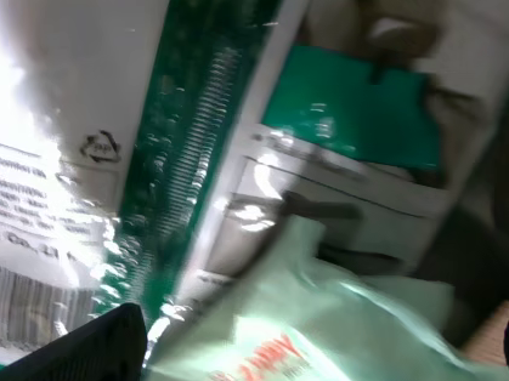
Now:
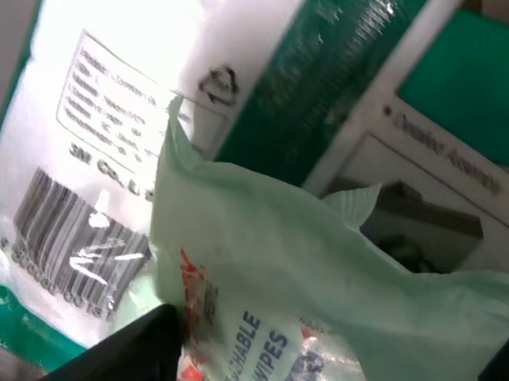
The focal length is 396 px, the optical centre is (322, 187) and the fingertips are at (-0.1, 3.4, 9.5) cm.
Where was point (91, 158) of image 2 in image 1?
out of view
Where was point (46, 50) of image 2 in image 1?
out of view
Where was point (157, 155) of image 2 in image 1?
[63, 219]
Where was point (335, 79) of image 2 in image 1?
[205, 120]
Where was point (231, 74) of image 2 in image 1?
[107, 135]
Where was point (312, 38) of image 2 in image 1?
[173, 89]
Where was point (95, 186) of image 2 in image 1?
[11, 255]
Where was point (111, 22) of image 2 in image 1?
out of view
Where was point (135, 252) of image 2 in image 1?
[72, 301]
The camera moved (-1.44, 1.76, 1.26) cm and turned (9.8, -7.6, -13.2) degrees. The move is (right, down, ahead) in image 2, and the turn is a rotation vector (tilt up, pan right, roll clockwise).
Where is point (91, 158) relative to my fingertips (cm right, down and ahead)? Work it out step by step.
In image 1: out of view, so can't triangulate
Depth ≈ 9.1 cm
Right of the camera = (x - centre x) · depth / focal length = (91 - 322) · 9.1 / 396 = -5.3 cm
Down from the camera = (y - centre y) · depth / focal length = (158 - 187) · 9.1 / 396 = -0.7 cm
From the fingertips = (right, down, depth) - fingertips = (-5.3, -0.7, 9.1) - (-0.1, 3.4, 9.5) = (-5.2, -4.1, -0.4) cm
Between the fingers? no
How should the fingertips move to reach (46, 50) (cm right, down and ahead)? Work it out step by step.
In image 1: out of view, so can't triangulate
Depth ≈ 8.4 cm
Right of the camera = (x - centre x) · depth / focal length = (46 - 322) · 8.4 / 396 = -5.9 cm
Down from the camera = (y - centre y) · depth / focal length = (50 - 187) · 8.4 / 396 = -2.9 cm
From the fingertips = (right, down, depth) - fingertips = (-5.9, -2.9, 8.4) - (-0.1, 3.4, 9.5) = (-5.8, -6.3, -1.1) cm
Between the fingers? no
